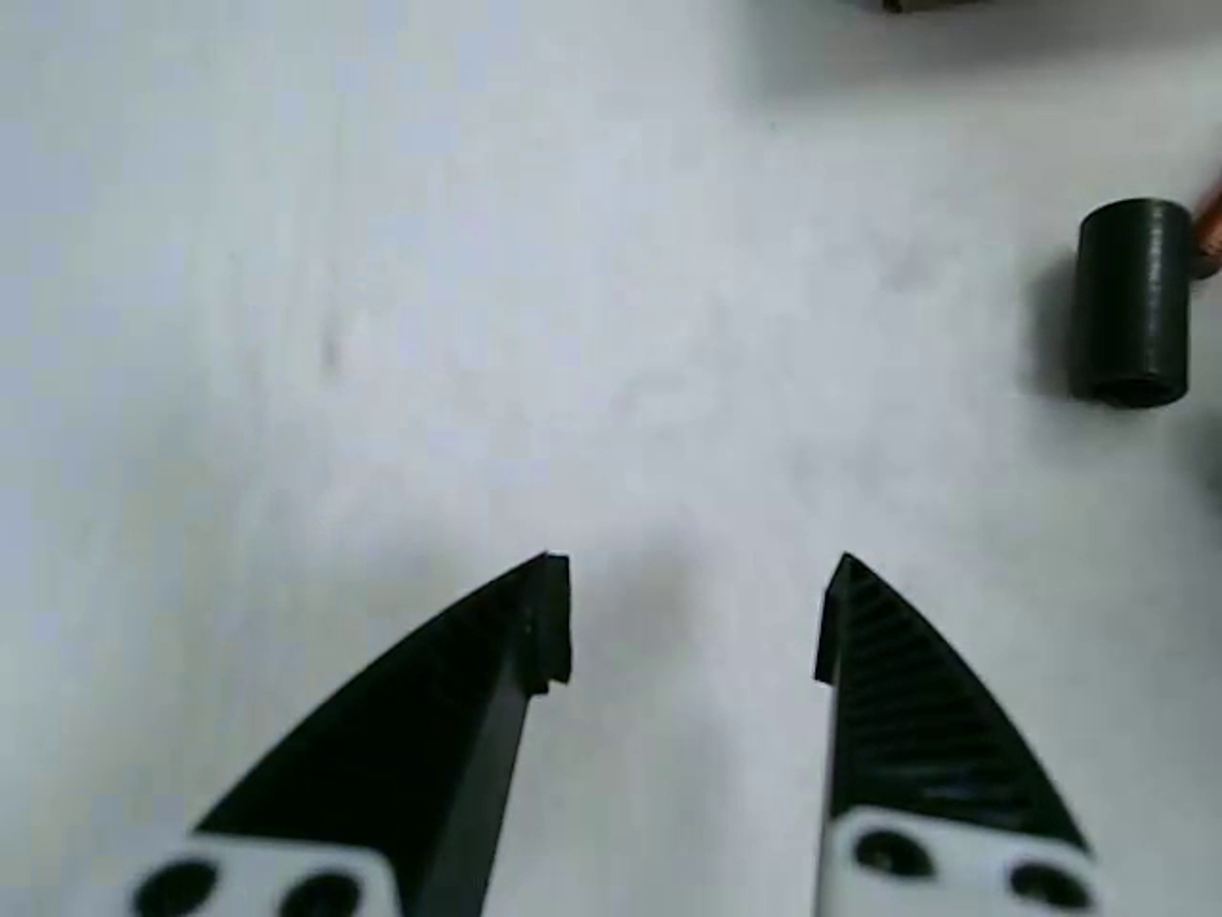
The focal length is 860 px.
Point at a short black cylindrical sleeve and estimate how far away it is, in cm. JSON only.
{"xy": [1131, 308], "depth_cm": 14.6}
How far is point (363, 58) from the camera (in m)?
0.219
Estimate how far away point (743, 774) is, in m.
0.147
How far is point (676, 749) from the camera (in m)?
0.150
